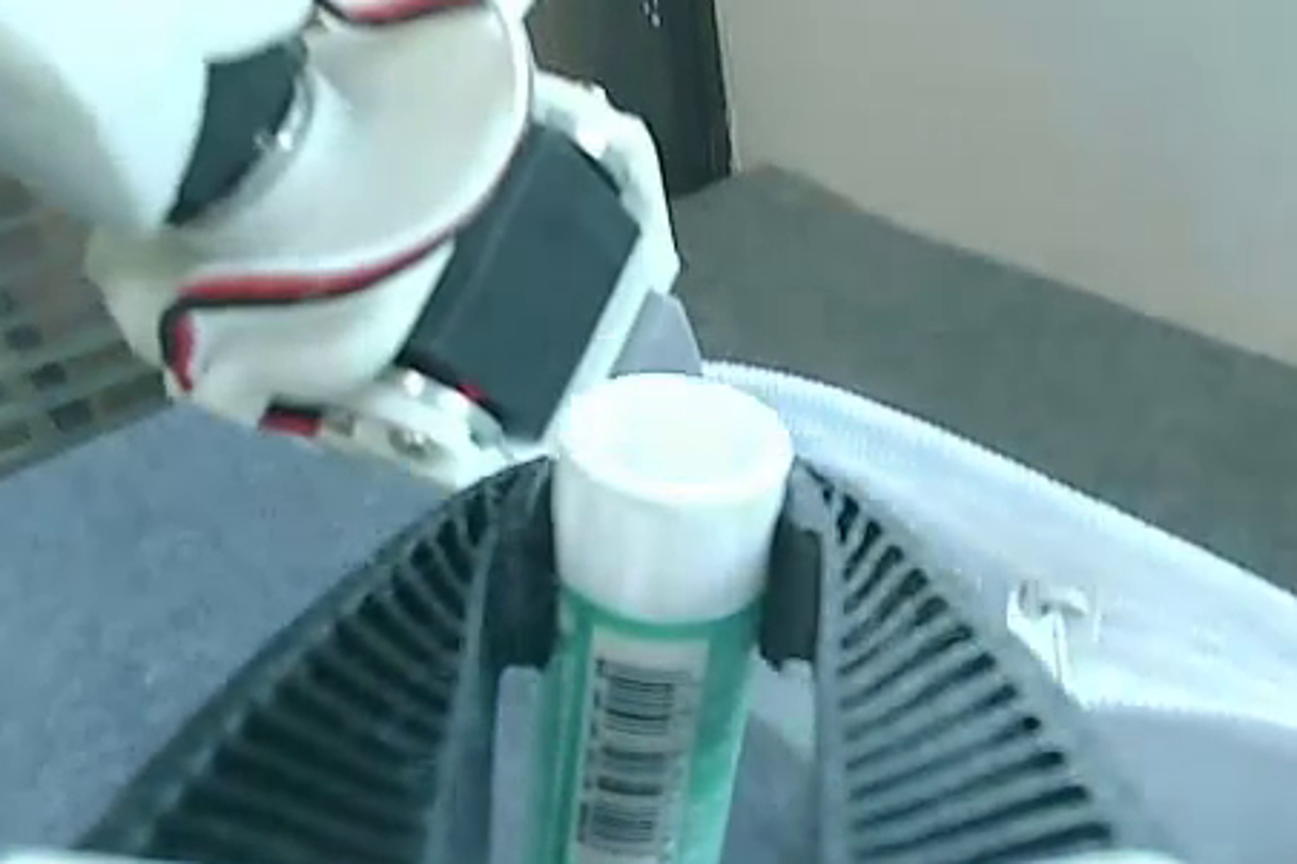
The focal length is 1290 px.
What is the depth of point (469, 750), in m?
0.091
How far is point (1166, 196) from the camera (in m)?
0.550
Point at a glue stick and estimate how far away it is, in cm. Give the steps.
Position in the image: (664, 589)
Opposite edges: (555, 651), (749, 666)
Apparent size = sqrt((749 - 555)^2 + (666 - 651)^2) = 195 px
Actual size: about 1.7 cm
Distance from the camera = focal length * actual size / apparent size = 1290 * 1.7 / 195 = 11.2 cm
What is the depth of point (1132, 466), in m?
0.488
